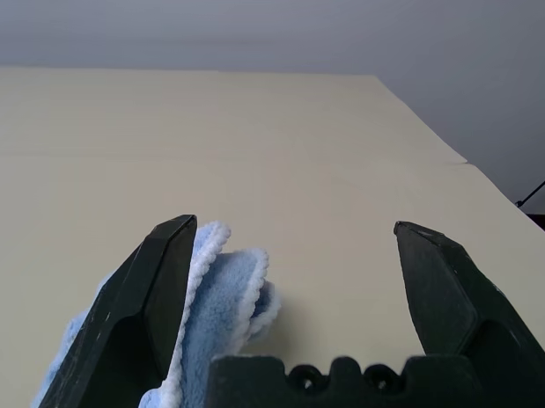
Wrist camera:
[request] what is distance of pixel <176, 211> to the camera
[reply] Close to 0.313m.
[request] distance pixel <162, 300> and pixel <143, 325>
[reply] roughly 0.011m
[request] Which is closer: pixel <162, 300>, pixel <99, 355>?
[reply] Pixel <99, 355>, I think.
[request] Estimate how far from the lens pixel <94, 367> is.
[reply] About 0.062m.
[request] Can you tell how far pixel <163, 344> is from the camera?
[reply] Roughly 0.086m.
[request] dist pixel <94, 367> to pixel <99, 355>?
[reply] About 0.002m, straight-line.
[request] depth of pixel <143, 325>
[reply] Estimated at 0.075m.
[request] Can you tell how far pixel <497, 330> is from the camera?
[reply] 0.072m or so.
